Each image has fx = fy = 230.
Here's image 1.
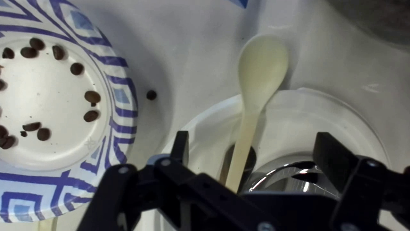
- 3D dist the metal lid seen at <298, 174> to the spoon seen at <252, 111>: 2.8 inches.
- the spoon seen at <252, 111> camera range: 7.1 inches.
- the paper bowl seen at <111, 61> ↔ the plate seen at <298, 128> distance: 6.0 inches.
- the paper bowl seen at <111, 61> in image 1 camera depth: 5.6 inches.
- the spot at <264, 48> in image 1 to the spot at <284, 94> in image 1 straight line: 1.6 inches.
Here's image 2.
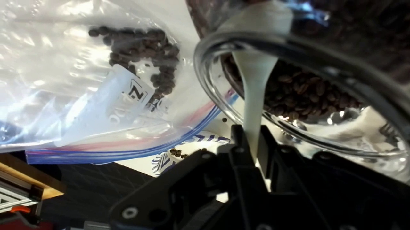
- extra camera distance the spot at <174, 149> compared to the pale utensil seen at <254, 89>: 10.4 inches.
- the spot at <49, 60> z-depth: 9.6 inches.
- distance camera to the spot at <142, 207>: 3.3 inches.
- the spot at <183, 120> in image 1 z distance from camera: 7.6 inches.
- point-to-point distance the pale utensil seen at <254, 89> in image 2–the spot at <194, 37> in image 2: 4.9 inches.
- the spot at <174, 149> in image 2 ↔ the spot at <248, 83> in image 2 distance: 11.3 inches.
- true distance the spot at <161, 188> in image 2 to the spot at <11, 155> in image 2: 25.7 inches.
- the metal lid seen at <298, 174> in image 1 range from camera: 7.8 inches.
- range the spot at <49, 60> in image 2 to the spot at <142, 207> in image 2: 9.1 inches.
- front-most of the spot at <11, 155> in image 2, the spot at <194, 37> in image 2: The spot at <194, 37> in image 2.
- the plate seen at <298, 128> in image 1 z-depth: 7.8 inches.
